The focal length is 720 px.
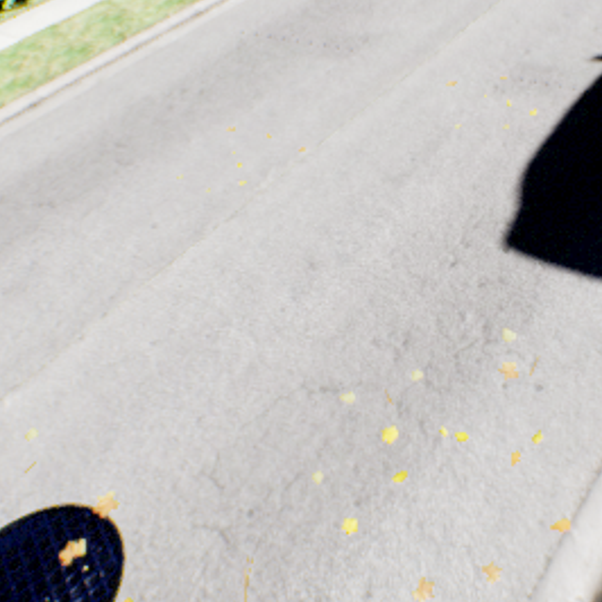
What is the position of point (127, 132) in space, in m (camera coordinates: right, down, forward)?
(-1.88, -1.97, 8.72)

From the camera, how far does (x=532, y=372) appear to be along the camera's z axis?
4.62 metres

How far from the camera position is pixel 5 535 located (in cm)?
504

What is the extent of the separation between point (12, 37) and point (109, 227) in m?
6.20

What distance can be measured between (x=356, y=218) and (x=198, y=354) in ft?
5.80

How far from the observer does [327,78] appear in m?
8.46

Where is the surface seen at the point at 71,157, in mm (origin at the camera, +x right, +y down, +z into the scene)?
(-2434, -1638, 8611)

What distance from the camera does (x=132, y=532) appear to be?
15.6 feet

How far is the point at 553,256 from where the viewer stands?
5302 mm

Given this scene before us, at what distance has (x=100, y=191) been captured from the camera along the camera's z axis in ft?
25.8

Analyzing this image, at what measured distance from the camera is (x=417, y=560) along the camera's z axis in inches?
158

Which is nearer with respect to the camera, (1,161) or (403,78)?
(403,78)

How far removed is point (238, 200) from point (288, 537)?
11.7 feet

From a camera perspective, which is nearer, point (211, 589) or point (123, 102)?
point (211, 589)

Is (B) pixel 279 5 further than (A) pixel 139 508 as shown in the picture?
Yes

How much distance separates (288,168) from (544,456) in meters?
4.07

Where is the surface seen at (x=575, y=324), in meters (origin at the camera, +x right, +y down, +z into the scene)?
(1.92, 0.17, 4.78)

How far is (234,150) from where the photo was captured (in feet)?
25.5

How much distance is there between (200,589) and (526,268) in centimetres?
303

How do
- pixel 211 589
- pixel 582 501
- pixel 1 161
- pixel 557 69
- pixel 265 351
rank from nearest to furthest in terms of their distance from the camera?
pixel 582 501 < pixel 211 589 < pixel 265 351 < pixel 557 69 < pixel 1 161

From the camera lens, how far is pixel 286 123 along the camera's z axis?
7.91 metres

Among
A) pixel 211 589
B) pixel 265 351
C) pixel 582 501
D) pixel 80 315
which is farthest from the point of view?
pixel 80 315

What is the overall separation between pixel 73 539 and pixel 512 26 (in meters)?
6.99
